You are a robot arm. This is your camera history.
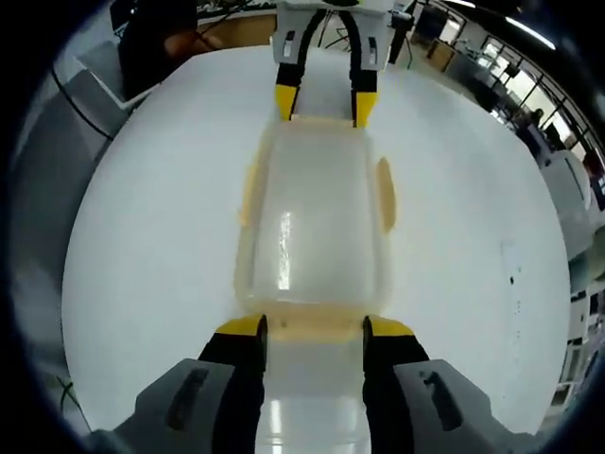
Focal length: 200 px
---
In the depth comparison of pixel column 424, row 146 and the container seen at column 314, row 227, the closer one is the container seen at column 314, row 227.
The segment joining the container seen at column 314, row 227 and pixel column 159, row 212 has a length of 142 mm.
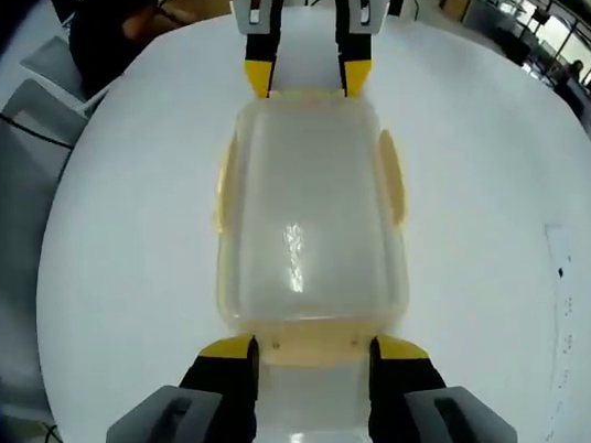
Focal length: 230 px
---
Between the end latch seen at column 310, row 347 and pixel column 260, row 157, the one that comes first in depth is the end latch seen at column 310, row 347.
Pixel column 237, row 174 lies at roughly 160 mm from the camera.
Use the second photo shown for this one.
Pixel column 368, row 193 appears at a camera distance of 150 mm.
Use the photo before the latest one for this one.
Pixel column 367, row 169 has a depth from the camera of 181 mm.
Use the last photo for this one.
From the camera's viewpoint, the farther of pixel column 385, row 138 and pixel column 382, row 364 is pixel column 385, row 138.
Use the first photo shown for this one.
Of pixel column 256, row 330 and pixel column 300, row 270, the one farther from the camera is pixel column 300, row 270.
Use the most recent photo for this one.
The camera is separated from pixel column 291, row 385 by 111 mm.
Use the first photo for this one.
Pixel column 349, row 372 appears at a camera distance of 116 mm.
